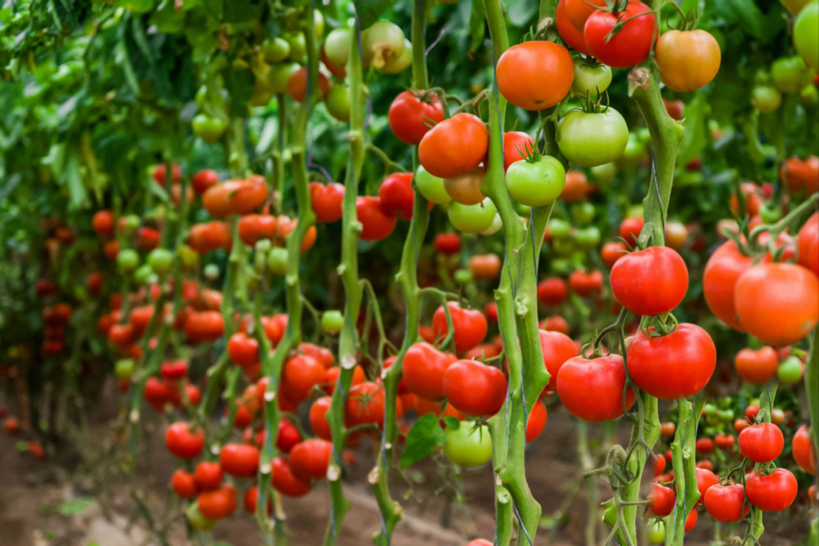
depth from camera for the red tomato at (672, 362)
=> 915 millimetres.
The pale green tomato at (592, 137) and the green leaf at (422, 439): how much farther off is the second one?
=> 293 millimetres.
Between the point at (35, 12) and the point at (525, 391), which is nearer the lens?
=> The point at (525, 391).
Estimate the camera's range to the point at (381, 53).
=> 1413 millimetres.
